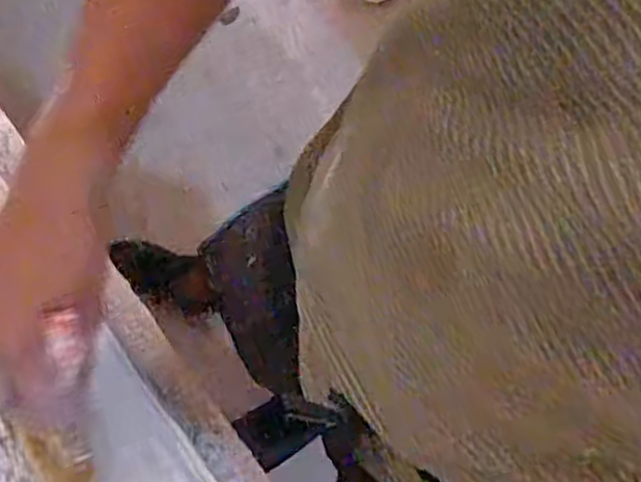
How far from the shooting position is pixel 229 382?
0.600 metres

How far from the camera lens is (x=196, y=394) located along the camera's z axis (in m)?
0.591

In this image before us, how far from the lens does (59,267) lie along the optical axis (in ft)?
1.390

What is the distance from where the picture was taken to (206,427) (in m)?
0.582

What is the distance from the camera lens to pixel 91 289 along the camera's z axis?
426 millimetres

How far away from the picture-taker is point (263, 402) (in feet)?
1.954

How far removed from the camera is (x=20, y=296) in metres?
0.411

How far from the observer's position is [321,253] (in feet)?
1.545
